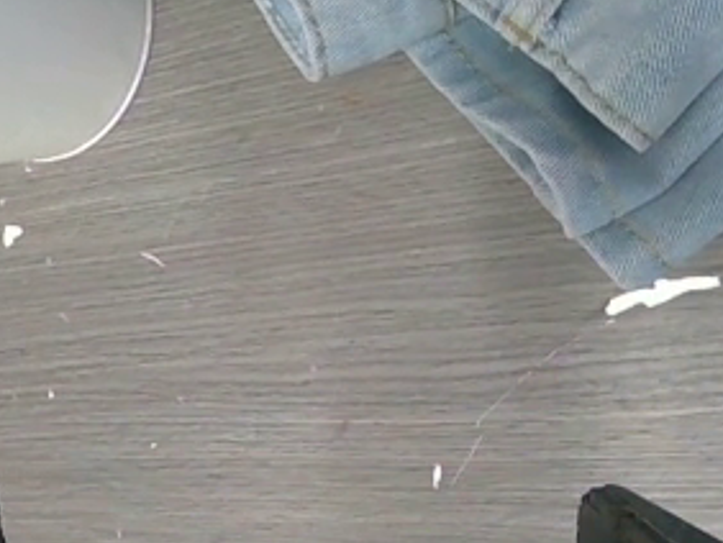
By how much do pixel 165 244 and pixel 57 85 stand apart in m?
0.067

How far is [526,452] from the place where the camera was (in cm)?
31.0

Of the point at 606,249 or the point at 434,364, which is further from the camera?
the point at 434,364

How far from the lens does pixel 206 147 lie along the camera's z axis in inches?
13.31

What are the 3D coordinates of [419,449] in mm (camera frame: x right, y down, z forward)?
(19, 58, 325)

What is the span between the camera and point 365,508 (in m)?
0.337

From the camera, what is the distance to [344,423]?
33.4 centimetres

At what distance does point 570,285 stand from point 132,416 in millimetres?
171

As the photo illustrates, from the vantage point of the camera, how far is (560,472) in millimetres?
307

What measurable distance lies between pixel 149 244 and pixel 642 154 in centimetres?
17.4

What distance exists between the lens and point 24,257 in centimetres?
37.8

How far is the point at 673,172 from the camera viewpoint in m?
0.257

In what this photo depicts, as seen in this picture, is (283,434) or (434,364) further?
(283,434)

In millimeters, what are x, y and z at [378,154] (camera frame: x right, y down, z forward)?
(5, -35, 314)

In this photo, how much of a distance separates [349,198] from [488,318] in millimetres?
57

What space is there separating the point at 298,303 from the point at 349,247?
27 millimetres

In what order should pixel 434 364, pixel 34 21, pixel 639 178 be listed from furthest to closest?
1. pixel 434 364
2. pixel 34 21
3. pixel 639 178

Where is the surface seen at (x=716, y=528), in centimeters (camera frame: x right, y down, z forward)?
(10.3, 7.5, 29.1)

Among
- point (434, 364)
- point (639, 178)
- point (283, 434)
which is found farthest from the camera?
point (283, 434)

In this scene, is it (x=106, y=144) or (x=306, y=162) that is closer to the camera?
(x=306, y=162)

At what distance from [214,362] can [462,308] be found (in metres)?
0.094

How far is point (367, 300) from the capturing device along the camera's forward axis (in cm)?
32.4

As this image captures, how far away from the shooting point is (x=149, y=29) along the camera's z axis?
13.35 inches
